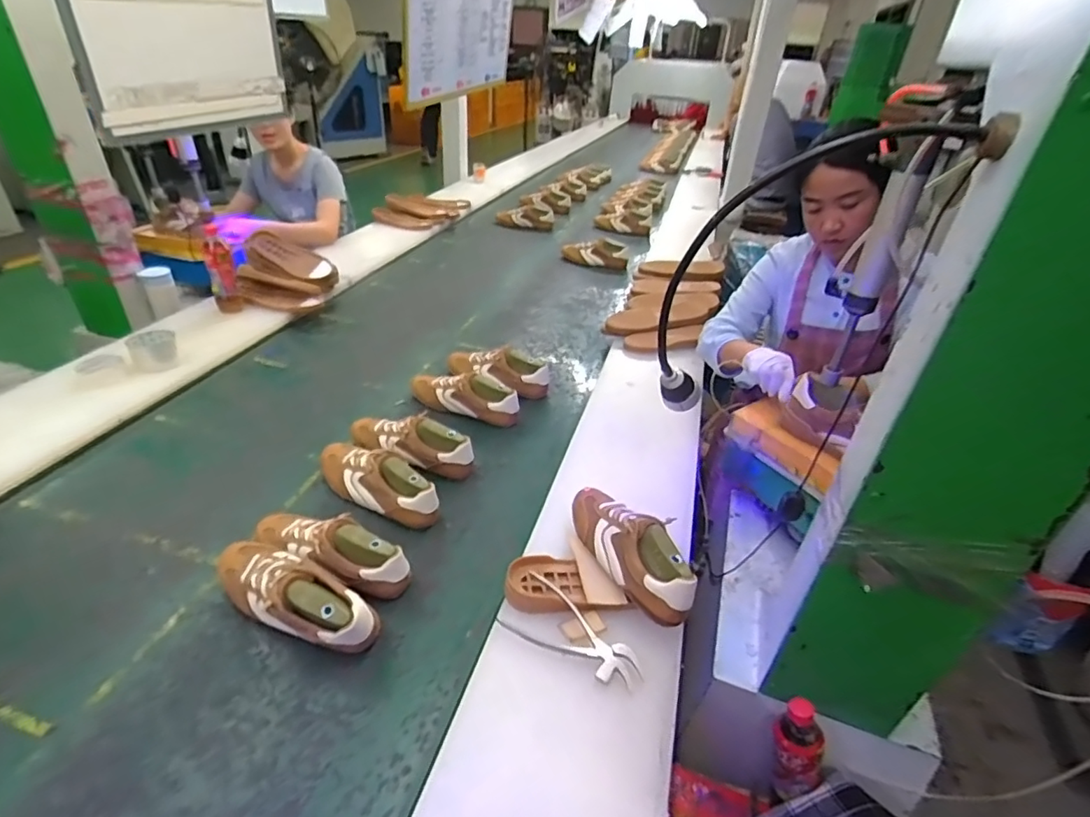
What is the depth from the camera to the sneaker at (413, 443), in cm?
105.1
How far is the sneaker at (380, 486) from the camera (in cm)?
95.6
